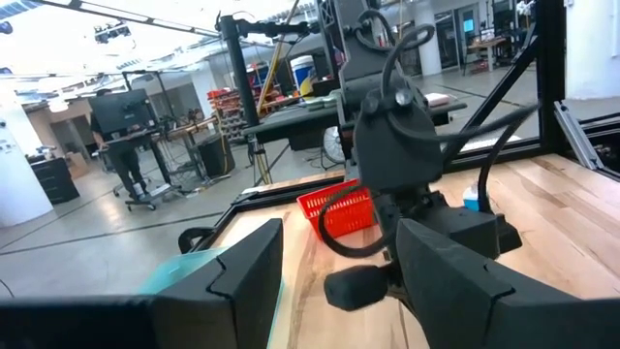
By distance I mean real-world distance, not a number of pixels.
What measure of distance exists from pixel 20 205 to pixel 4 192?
0.757ft

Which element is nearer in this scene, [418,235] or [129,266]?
[418,235]

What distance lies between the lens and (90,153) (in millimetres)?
4794

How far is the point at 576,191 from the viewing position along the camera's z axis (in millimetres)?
508

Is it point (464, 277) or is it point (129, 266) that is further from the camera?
point (129, 266)

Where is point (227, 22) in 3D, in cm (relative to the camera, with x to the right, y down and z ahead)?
(-26.4, -47.9, 96.0)

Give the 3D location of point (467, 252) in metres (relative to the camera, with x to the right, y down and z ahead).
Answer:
(0.039, 0.019, 0.078)

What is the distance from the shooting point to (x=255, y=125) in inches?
45.97

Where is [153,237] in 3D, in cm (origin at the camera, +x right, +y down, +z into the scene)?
(-153.0, 56.4, 299.9)

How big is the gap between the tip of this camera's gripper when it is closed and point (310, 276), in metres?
0.392

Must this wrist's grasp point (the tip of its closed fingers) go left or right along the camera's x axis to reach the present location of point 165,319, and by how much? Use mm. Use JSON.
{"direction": "left", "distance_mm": 27}

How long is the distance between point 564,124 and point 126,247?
3.287 metres

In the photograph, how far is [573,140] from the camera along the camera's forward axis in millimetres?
590

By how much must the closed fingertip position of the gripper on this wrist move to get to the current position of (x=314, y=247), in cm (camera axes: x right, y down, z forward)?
(-0.7, 10.3, 44.5)

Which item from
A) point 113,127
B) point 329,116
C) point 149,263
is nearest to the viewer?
point 329,116

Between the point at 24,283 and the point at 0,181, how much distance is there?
209.0 cm

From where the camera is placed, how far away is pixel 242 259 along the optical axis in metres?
0.074

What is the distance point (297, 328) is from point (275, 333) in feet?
0.095

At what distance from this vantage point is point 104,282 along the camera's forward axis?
2.377 meters

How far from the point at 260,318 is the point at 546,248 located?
1.513ft

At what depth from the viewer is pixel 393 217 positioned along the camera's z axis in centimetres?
23.7

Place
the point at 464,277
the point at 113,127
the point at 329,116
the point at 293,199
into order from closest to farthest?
the point at 464,277, the point at 293,199, the point at 329,116, the point at 113,127

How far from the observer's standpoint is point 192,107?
441.6 cm

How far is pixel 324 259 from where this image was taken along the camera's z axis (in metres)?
0.514

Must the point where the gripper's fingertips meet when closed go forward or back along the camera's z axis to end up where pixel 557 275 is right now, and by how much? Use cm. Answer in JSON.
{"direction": "forward", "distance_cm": 25.4}

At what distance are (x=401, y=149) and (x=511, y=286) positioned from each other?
171 millimetres
